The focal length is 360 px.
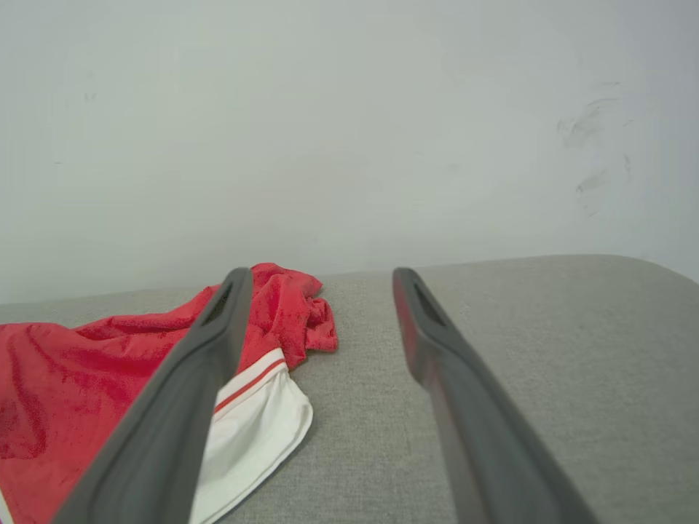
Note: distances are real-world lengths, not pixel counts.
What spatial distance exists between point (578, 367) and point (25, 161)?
2.680 feet

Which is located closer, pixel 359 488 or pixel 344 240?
pixel 359 488

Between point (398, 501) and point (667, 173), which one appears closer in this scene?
point (398, 501)

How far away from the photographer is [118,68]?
1.606 feet

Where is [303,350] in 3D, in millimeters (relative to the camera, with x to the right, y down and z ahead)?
(-38, 73, 293)

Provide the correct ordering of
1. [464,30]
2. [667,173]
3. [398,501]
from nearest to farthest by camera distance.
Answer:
[398,501] → [464,30] → [667,173]

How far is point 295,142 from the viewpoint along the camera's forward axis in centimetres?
54.4

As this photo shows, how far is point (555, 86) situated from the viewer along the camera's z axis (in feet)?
1.69

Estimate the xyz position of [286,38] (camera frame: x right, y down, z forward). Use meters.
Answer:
(-0.088, -0.312, 0.480)

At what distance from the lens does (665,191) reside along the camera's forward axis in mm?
584

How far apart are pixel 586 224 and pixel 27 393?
2.449 ft

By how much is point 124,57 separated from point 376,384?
57.1cm

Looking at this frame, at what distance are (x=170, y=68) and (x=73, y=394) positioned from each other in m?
0.46

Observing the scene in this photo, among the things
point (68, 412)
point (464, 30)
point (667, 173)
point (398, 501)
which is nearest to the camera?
point (398, 501)

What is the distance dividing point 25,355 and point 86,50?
47.1 cm

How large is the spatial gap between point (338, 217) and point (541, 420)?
16.93 inches

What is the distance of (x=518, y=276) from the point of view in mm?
402

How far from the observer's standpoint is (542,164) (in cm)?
56.3

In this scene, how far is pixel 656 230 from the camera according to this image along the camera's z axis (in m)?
0.61

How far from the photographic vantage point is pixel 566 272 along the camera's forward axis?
1.334ft

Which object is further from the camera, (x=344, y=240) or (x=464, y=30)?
(x=344, y=240)

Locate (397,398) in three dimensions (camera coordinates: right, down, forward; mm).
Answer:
(33, 97, 255)

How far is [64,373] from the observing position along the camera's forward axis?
0.826ft
